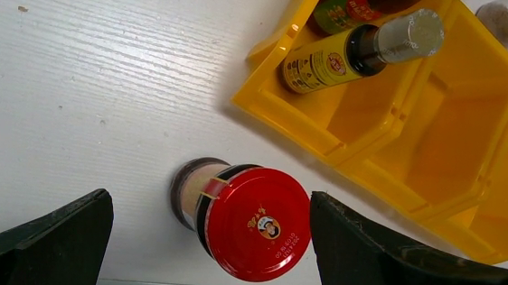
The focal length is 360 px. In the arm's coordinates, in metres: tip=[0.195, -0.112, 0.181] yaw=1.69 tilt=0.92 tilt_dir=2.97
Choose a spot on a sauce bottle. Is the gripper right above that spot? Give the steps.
Sauce bottle: pixel (356, 53)
Spot straight below the gripper: (146, 173)
Error right in the picture ~ 0.124 m
Error up in the picture ~ 0.087 m
Picture right, in the arm's axes = (cos(yaw), sin(yaw)) = (cos(1.69), sin(1.69)) = (-0.119, 0.993)
Picture up, in the arm's axes = (-sin(yaw), cos(yaw)) = (-0.993, -0.119)
Move = error right * picture right + error up * picture up = 0.124 * (-0.119, 0.993) + 0.087 * (-0.993, -0.119) = (-0.101, 0.113) m
New position = tip + move = (0.195, -0.112) + (-0.101, 0.113) = (0.094, 0.001) m
Length of the move = sqrt((-0.101)**2 + 0.113**2) = 0.152 m
Lined up (within 0.02 m)? 0.152 >= 0.02, so no
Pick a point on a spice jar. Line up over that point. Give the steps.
Spice jar: pixel (245, 211)
Spot straight below the gripper: (146, 173)
Error right in the picture ~ 0.034 m
Error up in the picture ~ -0.014 m
Picture right, in the arm's axes = (cos(yaw), sin(yaw)) = (cos(1.69), sin(1.69)) = (-0.119, 0.993)
Picture up, in the arm's axes = (-sin(yaw), cos(yaw)) = (-0.993, -0.119)
Move = error right * picture right + error up * picture up = 0.034 * (-0.119, 0.993) + (-0.014) * (-0.993, -0.119) = (0.010, 0.035) m
New position = tip + move = (0.195, -0.112) + (0.010, 0.035) = (0.205, -0.077) m
Length of the move = sqrt(0.010**2 + 0.035**2) = 0.036 m
Already lined up (within 0.02 m)? 0.036 >= 0.02, so no
